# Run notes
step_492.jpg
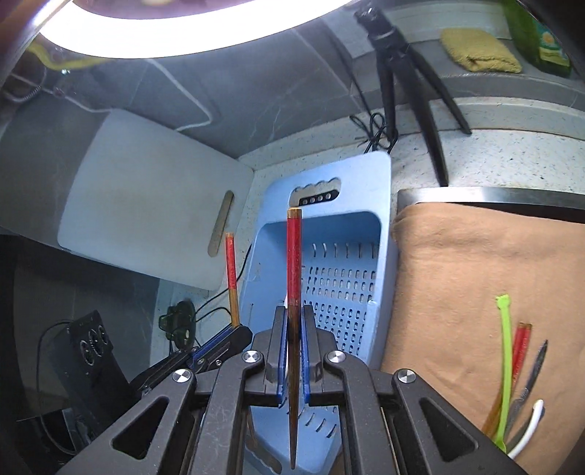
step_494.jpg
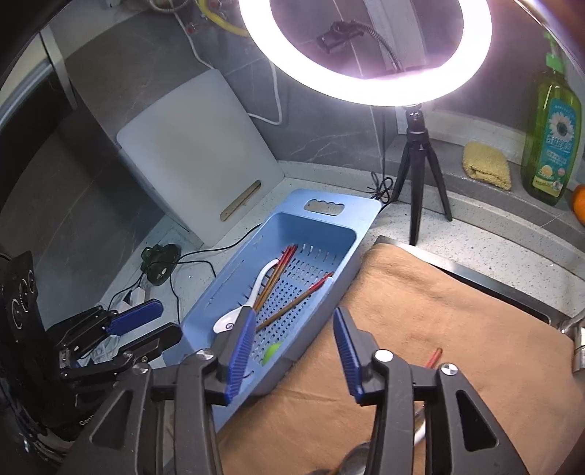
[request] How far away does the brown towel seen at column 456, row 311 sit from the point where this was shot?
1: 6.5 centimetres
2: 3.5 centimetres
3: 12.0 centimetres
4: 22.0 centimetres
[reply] 4: 22.0 centimetres
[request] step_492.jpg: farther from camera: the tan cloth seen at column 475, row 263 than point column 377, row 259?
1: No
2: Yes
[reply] 1: No
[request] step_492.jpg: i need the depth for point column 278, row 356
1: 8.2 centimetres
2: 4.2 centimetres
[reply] 1: 8.2 centimetres
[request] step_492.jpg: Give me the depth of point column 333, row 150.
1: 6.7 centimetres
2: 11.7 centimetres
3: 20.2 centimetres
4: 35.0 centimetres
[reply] 4: 35.0 centimetres
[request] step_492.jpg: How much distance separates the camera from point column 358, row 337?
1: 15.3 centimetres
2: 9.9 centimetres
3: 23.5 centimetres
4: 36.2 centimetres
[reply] 3: 23.5 centimetres
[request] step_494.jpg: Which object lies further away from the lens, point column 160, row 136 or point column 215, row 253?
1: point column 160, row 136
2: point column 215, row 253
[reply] 2: point column 215, row 253
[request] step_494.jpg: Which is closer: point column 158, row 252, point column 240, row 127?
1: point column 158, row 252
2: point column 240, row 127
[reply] 2: point column 240, row 127
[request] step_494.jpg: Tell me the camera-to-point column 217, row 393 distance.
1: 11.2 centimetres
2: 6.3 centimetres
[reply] 2: 6.3 centimetres
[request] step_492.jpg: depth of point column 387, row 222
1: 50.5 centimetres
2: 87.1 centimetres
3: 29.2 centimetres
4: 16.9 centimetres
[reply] 4: 16.9 centimetres
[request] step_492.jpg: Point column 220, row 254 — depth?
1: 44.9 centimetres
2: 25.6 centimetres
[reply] 1: 44.9 centimetres
